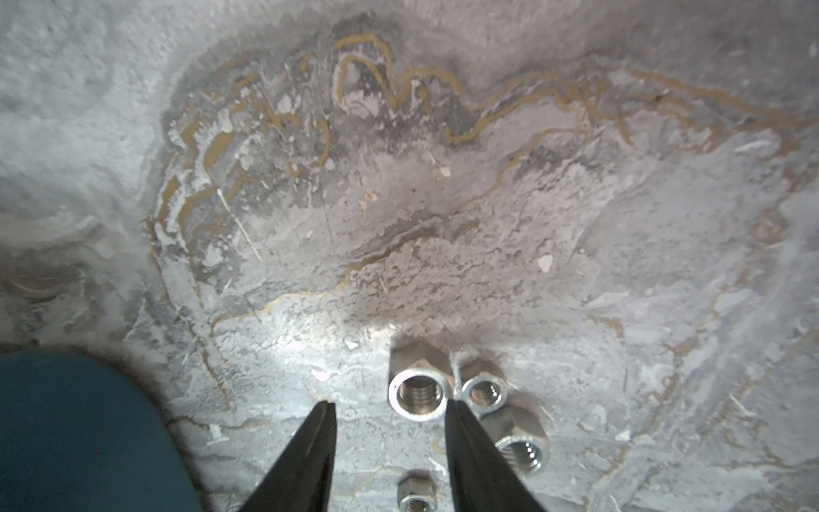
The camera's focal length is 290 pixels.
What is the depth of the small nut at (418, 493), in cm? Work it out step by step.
Physical size ≈ 1.7 cm
Edges: (397, 493), (434, 493)
Size in pixels = 434 - 397 = 37 px
Distance = focal length · physical size / size in pixels = 290 · 1.7 / 37 = 13.3 cm
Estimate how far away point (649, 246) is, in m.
0.096
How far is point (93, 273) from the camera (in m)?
0.105
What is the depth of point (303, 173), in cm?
9.2
